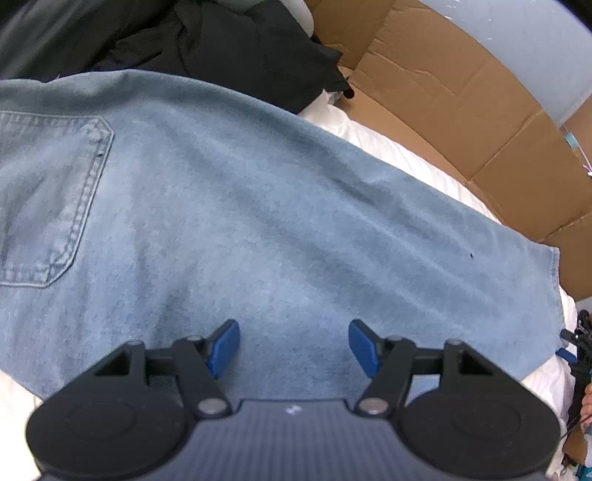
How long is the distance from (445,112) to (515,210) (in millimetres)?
221

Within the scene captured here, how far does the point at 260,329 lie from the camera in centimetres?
16.4

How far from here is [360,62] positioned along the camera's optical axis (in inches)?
16.09

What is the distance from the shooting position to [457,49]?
11.64 inches

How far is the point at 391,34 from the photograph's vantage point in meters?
0.345

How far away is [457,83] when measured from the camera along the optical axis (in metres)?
0.335

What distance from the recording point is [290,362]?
0.530 ft

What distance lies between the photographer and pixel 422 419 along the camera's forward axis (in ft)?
0.164

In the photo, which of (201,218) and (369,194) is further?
(369,194)

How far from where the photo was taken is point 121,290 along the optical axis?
0.472 feet

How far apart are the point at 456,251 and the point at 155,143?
0.310 meters

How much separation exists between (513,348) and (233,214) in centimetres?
34.8

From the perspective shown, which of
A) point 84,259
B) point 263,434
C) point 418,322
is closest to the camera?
point 263,434

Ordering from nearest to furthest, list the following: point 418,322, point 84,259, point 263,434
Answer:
point 263,434 < point 84,259 < point 418,322

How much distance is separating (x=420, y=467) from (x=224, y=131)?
23.7 cm

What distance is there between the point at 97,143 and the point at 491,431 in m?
0.273

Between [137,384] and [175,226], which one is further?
[175,226]

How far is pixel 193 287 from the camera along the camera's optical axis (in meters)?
0.161

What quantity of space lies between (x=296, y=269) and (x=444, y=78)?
0.430 m

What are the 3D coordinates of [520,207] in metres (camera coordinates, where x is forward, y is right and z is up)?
(0.372, 0.412, 0.085)

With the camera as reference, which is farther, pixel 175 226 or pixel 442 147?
pixel 442 147

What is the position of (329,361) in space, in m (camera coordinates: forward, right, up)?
(0.170, 0.022, -0.070)

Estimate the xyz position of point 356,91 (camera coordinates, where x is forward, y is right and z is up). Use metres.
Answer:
(0.431, 0.111, 0.300)
